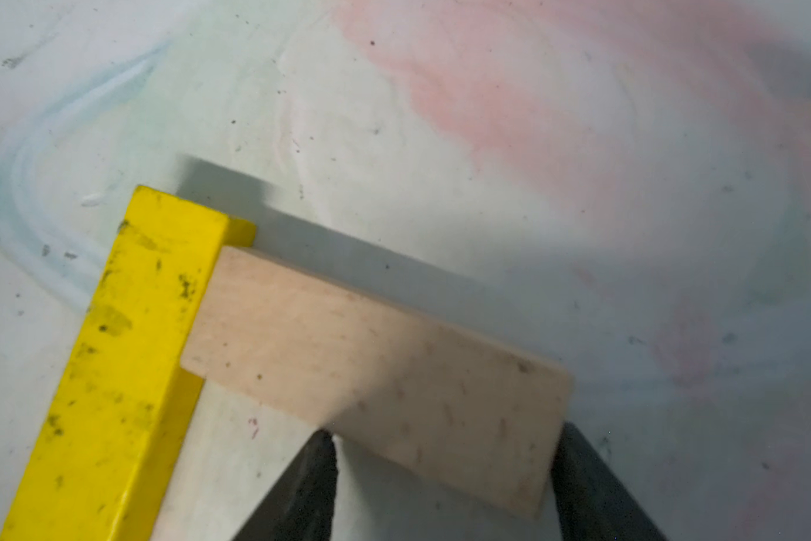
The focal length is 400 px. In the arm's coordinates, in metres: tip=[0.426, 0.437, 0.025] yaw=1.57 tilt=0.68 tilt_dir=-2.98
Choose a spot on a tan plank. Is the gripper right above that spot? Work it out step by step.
Tan plank: at (376, 370)
Where the gripper would land: (433, 441)
Offset right in the picture ≈ -0.011 m
Offset up in the picture ≈ 0.017 m
Picture right, in the arm's axes = (cos(yaw), sin(yaw)) = (cos(1.57), sin(1.57)) = (0.001, 1.000)
Picture up, in the arm's axes = (-sin(yaw), cos(yaw)) = (-1.000, 0.001)
Move = offset right * picture right + offset up * picture up = -0.011 * (0.001, 1.000) + 0.017 * (-1.000, 0.001) = (-0.017, -0.011) m
Target = tip + move = (0.426, 0.437) + (-0.017, -0.011) = (0.409, 0.426) m
Length of the move = sqrt((-0.017)^2 + (-0.011)^2) = 0.02025 m
Lined up (within 0.02 m)? 0.02025 >= 0.02, so no
